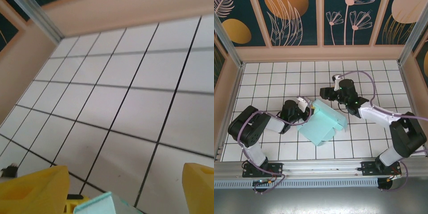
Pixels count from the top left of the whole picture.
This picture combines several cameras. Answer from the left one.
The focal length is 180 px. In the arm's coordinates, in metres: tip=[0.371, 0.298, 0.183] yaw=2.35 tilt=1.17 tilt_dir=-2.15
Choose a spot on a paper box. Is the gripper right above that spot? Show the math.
Paper box: at (99, 206)
Going straight down, the gripper lands at: (188, 212)
Offset right in the picture ≈ -0.059 m
Offset up in the picture ≈ -0.002 m
Picture right, in the arm's axes = (cos(yaw), sin(yaw)) = (cos(2.35), sin(2.35)) = (-0.703, 0.711)
Picture up, in the arm's axes = (-sin(yaw), cos(yaw)) = (-0.711, -0.703)
Move = offset right * picture right + offset up * picture up = -0.059 * (-0.703, 0.711) + (-0.002) * (-0.711, -0.703) = (0.043, -0.041) m
Target = tip + move = (0.371, 0.298) + (0.043, -0.041) = (0.414, 0.257) m
Distance to move = sqrt(0.043^2 + (-0.041)^2) = 0.059 m
Lined up (within 0.02 m)? 0.059 >= 0.02, so no
